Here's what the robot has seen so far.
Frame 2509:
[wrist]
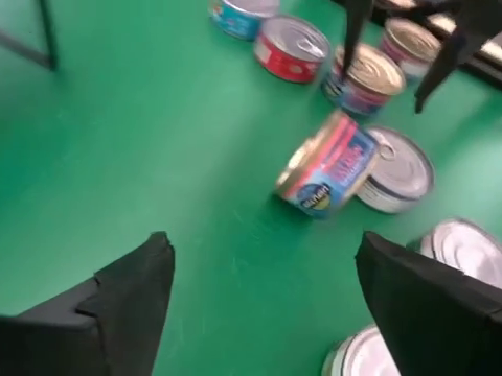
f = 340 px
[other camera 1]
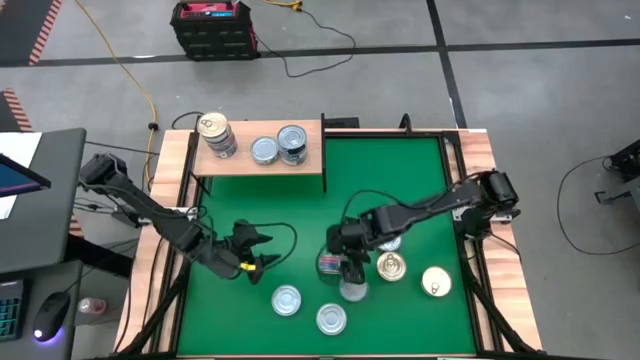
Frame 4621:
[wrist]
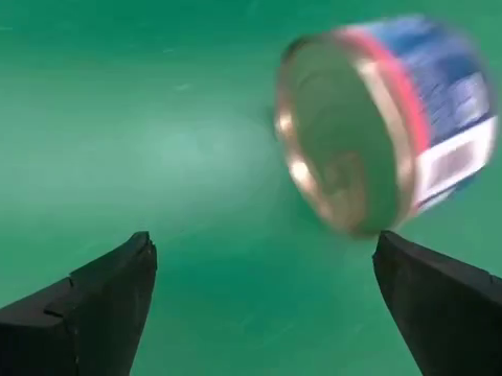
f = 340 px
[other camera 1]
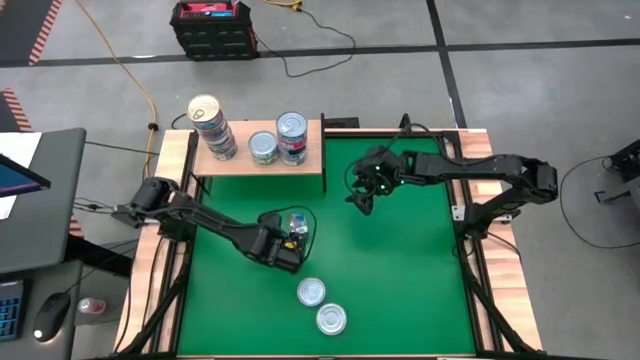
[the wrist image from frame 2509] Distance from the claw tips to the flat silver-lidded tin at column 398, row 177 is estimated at 9.8in.
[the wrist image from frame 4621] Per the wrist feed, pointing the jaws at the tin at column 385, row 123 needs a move up.
